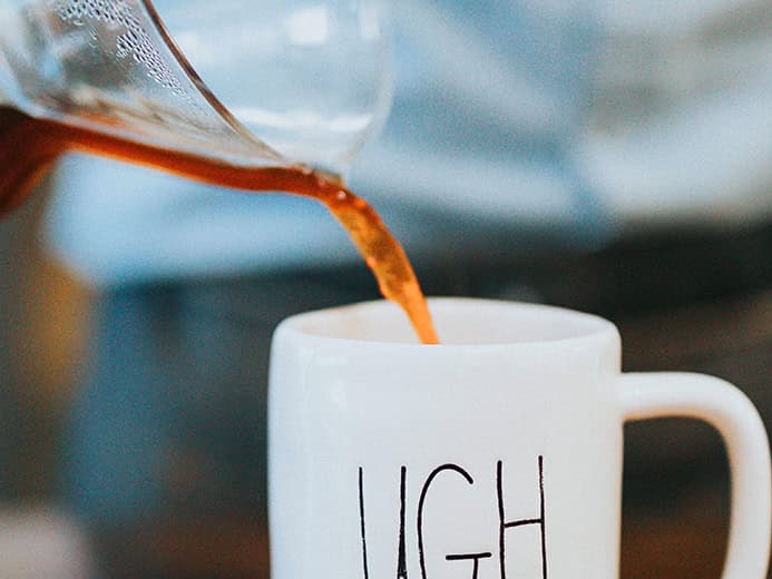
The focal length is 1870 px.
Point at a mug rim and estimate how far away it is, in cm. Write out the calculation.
Location: (440, 313)
Opposite edges: (280, 323), (614, 326)
Apparent size = sqrt((614 - 280)^2 + (326 - 323)^2) = 334 px
Actual size: about 8.8 cm
Depth = focal length * actual size / apparent size = 1870 * 8.8 / 334 = 49.3 cm
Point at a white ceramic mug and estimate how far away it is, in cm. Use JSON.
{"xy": [475, 548], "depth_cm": 44.5}
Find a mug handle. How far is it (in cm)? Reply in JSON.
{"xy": [742, 519], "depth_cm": 47.2}
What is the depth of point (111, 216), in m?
0.678
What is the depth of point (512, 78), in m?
0.674
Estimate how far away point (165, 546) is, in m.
0.635
